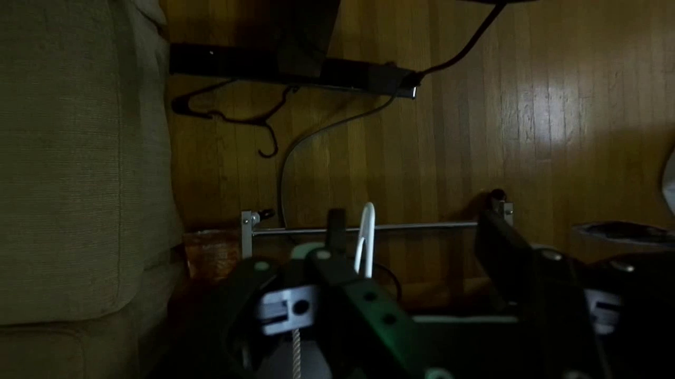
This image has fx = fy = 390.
Q: Tell me by how much the point at (211, 274) is farther from the camera than the point at (98, 318).
A: The point at (211, 274) is farther by 17.1 in.
Q: From this vantage point, how far off is the point at (302, 181)?
A: The point at (302, 181) sits about 43.1 in away.
Q: Can you see whether the point at (44, 25) or the point at (577, 249) is farther from the camera?
A: It would be the point at (577, 249).
Q: Guess how far the point at (591, 209) is from the lens.
A: It's 47.8 in away.
Q: The point at (211, 274) is how far from the point at (302, 181)?
A: Around 14.2 in, point to point.
Q: What's the distance to the point at (432, 75) from the camera position?
A: The depth is 44.5 in.
Q: How much is the distance from the point at (98, 318) to the point at (432, 75)?
A: I'd say 39.1 in.
Q: how far the point at (44, 25) from the point at (577, 249)
A: I get 54.5 in.
